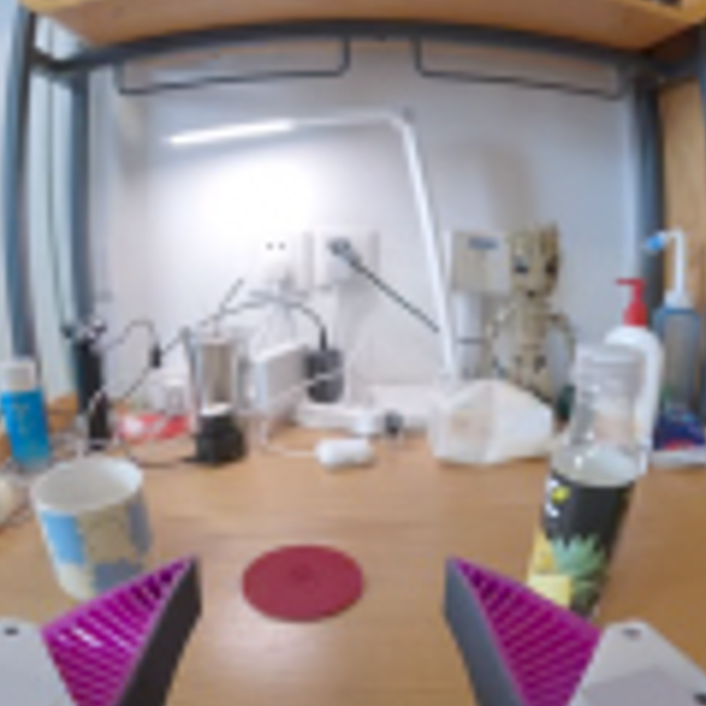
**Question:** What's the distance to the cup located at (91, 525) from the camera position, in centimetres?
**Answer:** 28.8 centimetres.

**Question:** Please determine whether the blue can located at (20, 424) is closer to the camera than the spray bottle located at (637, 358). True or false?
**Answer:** False.

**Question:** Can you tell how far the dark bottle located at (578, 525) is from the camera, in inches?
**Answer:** 9.8 inches.

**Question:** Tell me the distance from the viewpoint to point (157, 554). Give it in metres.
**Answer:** 0.378 metres.

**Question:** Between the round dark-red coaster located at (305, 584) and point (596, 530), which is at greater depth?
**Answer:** The round dark-red coaster located at (305, 584).

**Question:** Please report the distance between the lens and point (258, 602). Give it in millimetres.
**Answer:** 326 millimetres.

